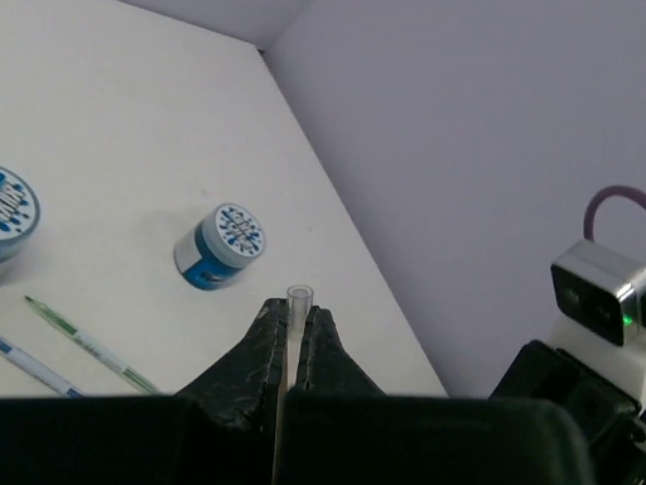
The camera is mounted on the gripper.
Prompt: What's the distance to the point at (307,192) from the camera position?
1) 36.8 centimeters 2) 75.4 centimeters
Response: 2

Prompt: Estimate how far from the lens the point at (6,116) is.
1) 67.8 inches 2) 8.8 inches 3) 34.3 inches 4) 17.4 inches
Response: 4

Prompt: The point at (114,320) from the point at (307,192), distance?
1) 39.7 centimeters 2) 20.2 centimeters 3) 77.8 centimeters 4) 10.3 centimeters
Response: 1

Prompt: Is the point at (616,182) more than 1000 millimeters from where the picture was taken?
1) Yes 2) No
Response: 2

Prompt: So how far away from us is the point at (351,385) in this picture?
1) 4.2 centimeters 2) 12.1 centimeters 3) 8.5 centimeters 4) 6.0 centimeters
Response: 3

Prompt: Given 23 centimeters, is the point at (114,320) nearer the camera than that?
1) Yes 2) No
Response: 2

